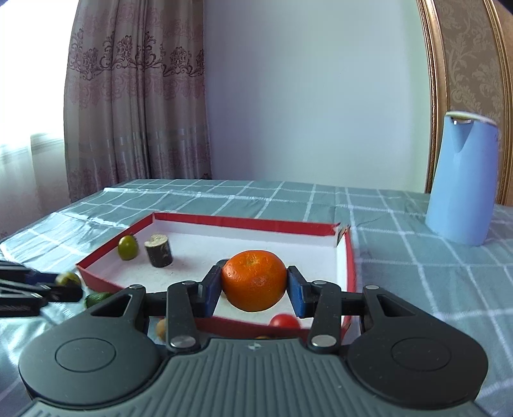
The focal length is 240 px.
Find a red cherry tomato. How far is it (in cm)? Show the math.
Position in the image: (284, 321)
Edges: (270, 319), (299, 322)
Apparent span = √((299 − 270)² + (322 − 319)²) = 29 px
Real span ≈ 2.4 cm
Distance = focal length × real span ÷ apparent span = 240 × 2.4 ÷ 29 = 19.9 cm
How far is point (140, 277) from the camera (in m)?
0.281
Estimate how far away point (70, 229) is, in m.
0.420
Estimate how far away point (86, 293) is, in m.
0.243
